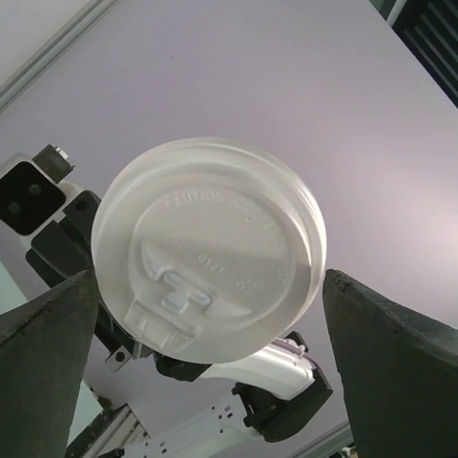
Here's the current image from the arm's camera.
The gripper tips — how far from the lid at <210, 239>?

19 mm

